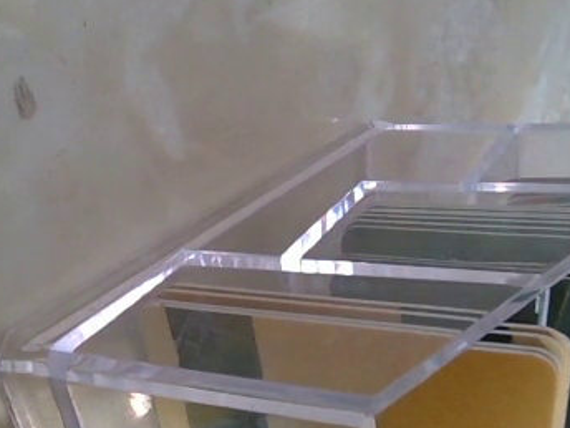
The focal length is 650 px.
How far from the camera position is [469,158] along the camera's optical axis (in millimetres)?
129

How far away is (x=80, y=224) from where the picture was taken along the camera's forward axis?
89mm

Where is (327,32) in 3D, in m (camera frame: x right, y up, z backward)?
(0.008, 0.034, -0.129)

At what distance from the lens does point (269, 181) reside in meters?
0.122

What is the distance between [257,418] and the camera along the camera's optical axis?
0.071 meters

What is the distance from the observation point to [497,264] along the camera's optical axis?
92mm

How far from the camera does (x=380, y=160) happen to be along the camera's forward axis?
13.4cm

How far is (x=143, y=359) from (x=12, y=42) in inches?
1.68

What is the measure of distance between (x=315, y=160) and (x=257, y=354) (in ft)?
0.192

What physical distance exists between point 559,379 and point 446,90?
0.109 meters

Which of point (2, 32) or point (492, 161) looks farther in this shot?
point (492, 161)

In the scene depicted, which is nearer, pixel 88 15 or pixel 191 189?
pixel 88 15

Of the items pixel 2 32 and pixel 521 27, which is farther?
pixel 521 27

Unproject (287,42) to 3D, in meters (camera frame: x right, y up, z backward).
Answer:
(0.000, 0.030, -0.120)

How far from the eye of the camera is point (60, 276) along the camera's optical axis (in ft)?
0.288

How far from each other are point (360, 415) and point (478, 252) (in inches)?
1.52

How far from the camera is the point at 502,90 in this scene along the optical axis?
20.4 centimetres

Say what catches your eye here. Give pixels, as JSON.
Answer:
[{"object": "clear rack", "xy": [206, 380]}]
